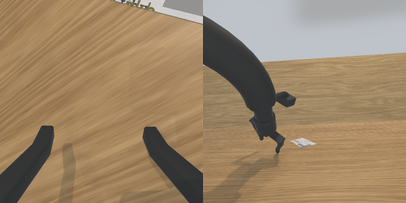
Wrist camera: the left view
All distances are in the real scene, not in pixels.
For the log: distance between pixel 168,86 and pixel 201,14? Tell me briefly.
The straight-line distance between pixel 168,86 and pixel 201,14 is 49 mm.
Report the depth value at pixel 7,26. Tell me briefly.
The picture puts pixel 7,26 at a depth of 200 mm.
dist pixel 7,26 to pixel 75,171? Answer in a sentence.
The real-world distance between pixel 7,26 and pixel 75,171 is approximately 154 mm.
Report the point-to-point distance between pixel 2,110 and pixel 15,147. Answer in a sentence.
A straight line from pixel 2,110 to pixel 15,147 would be 40 mm long.
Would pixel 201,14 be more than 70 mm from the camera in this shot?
yep
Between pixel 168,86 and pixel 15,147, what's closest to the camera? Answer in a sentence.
The nearer to the camera, of pixel 168,86 and pixel 15,147, is pixel 168,86.
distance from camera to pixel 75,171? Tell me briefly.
The picture puts pixel 75,171 at a depth of 166 mm.
